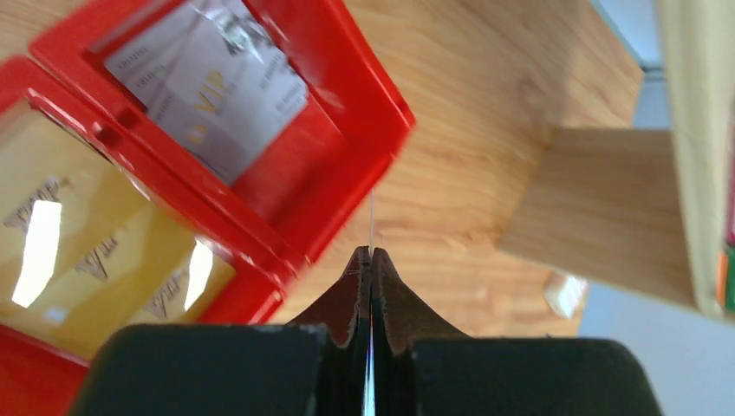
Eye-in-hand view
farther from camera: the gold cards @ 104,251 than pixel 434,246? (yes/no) No
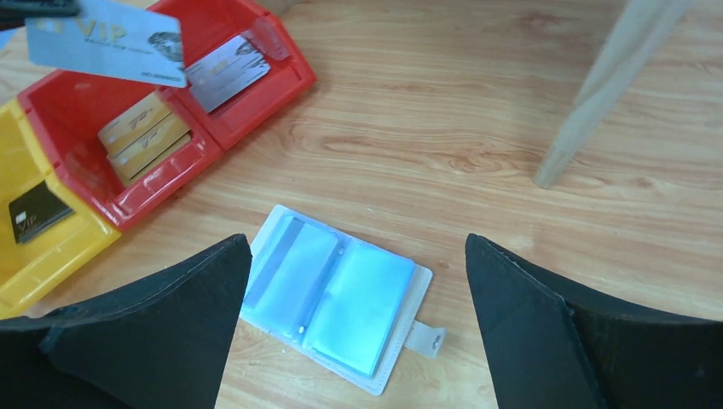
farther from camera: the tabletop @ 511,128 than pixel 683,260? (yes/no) Yes
